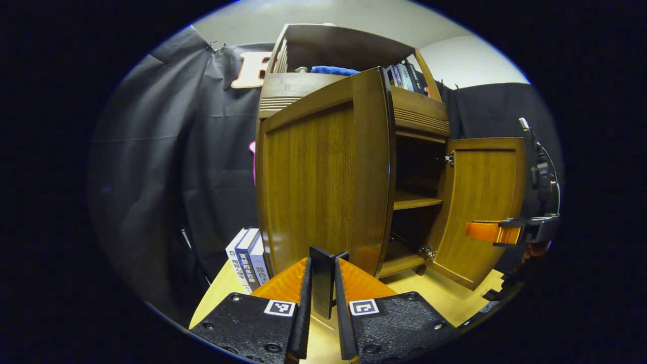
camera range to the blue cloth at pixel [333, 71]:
0.32 m
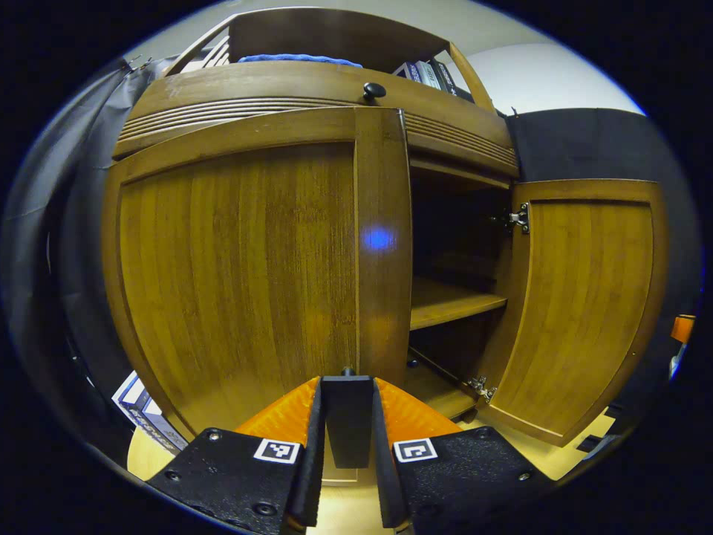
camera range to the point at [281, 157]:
0.11 m
